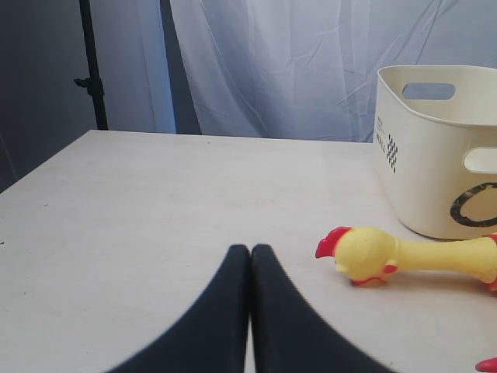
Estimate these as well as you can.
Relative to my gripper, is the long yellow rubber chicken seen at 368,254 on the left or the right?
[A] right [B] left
A
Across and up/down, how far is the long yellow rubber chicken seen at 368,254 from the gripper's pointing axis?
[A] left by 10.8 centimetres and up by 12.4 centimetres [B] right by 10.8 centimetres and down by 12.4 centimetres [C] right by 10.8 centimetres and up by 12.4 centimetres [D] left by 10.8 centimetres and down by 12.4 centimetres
B
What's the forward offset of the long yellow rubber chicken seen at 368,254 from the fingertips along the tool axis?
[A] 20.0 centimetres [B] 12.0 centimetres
A
